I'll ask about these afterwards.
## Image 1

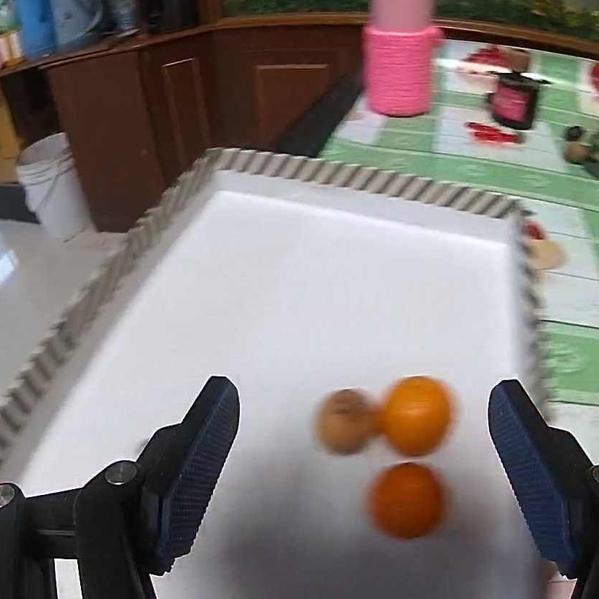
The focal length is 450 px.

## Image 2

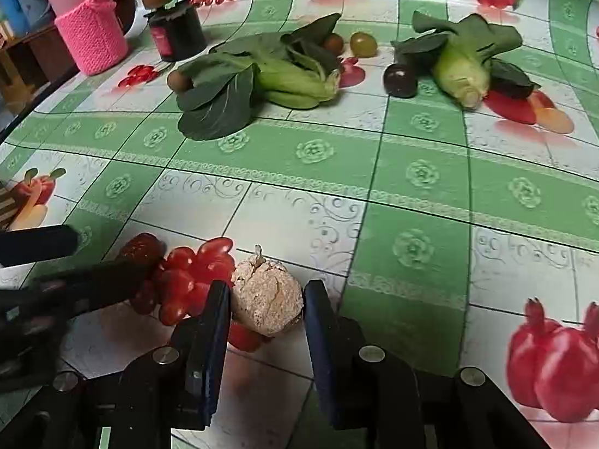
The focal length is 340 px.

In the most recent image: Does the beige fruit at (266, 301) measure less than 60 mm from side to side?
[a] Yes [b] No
[a] Yes

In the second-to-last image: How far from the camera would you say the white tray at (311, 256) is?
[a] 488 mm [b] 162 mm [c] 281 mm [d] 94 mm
[c] 281 mm

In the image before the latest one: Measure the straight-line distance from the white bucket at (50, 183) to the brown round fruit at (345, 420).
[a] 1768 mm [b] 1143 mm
[a] 1768 mm

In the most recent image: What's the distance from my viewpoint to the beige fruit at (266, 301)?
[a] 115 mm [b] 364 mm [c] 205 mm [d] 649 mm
[a] 115 mm

